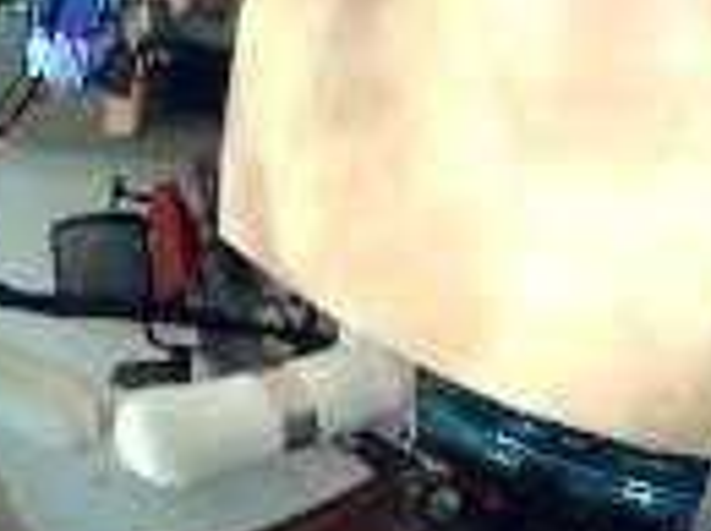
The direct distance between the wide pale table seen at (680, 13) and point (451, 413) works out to 0.472 metres.
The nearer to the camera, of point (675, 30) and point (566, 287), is point (675, 30).
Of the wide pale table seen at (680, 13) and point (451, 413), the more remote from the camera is point (451, 413).
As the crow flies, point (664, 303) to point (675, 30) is 0.191 metres.
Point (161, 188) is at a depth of 1.950 metres.
